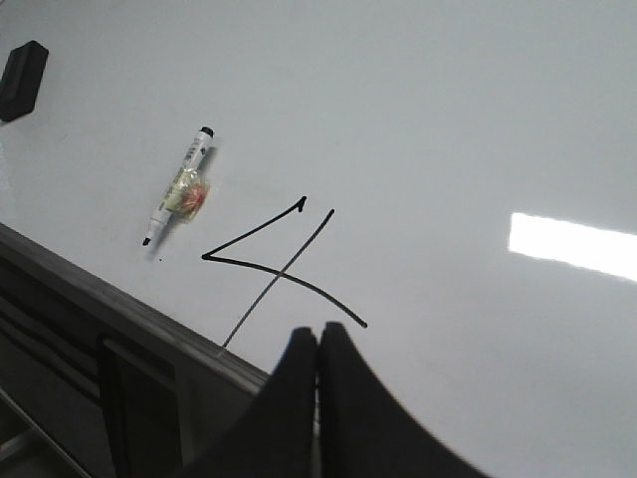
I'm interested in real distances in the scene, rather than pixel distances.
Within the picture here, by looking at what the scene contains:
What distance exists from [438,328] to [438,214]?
8.8 centimetres

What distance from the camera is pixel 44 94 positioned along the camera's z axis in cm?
67.1

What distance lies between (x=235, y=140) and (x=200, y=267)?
13.7cm

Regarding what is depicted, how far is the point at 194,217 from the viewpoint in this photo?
18.44 inches

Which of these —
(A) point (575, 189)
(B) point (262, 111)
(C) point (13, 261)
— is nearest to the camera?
(A) point (575, 189)

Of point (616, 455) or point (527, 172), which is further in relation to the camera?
point (527, 172)

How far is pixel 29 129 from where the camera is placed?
646mm

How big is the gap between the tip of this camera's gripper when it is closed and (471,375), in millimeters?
229

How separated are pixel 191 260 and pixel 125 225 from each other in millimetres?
101

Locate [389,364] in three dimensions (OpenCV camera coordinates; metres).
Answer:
(0.046, 0.094, 0.338)

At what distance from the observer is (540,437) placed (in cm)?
28.7

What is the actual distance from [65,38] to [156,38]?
191mm

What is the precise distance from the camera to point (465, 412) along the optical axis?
30.7cm

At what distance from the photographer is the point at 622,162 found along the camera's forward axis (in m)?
0.34

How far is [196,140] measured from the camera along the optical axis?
1.569 feet

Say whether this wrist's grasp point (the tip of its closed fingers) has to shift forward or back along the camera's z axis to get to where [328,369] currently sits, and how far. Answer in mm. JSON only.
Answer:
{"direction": "back", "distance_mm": 25}

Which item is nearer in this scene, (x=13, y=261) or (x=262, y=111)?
(x=262, y=111)

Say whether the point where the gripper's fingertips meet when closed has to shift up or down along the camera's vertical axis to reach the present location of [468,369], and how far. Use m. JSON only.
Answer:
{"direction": "down", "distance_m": 0.060}

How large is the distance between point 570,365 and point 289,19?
44.1cm

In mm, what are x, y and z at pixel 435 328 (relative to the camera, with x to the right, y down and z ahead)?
(78, 69, 337)

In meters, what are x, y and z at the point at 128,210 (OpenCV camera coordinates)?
(-0.201, -0.018, 0.507)

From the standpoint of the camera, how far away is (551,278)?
0.32 metres

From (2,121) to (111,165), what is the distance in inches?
10.14

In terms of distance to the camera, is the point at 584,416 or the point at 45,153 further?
the point at 45,153

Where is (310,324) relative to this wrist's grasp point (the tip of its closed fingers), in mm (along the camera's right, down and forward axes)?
(-10, 42, 257)

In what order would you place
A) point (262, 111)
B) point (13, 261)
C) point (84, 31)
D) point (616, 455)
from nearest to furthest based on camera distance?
point (616, 455)
point (262, 111)
point (13, 261)
point (84, 31)

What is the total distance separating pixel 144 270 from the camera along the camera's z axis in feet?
1.51
